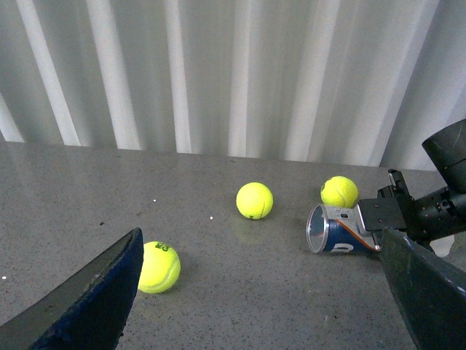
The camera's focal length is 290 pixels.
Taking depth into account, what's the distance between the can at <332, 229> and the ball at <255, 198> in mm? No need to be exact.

150 mm

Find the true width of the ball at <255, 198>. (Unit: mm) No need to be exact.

65 mm

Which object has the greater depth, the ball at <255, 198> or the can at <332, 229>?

the ball

